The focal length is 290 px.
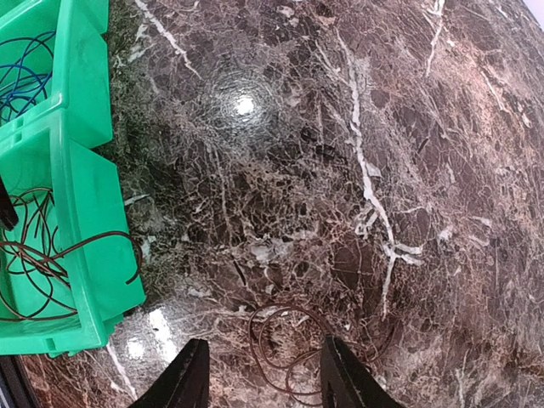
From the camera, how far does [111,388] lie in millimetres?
174

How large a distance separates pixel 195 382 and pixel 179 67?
214mm

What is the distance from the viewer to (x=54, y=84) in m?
0.122

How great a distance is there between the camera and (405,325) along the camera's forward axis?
0.179m

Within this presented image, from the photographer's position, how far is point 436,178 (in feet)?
0.634

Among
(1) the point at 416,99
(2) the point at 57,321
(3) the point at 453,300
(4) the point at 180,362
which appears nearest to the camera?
(4) the point at 180,362

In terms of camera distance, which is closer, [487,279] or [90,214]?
[90,214]

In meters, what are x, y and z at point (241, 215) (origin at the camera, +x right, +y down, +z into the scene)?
(-0.015, 0.007, 0.191)

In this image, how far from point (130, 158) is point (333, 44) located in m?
0.183

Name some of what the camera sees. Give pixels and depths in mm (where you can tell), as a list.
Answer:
- green tray (86, 213): 131 mm
- loose dark brown cable (289, 348)

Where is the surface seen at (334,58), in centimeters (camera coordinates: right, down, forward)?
(5.6, -11.6, 20.7)

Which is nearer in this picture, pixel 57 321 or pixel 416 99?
pixel 57 321

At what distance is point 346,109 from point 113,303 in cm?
19.8

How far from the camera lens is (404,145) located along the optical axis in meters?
0.197

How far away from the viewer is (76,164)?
0.132 m

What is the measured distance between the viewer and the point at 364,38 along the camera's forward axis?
210 millimetres

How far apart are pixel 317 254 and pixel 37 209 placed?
219 millimetres

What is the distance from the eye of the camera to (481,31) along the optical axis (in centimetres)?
21.4
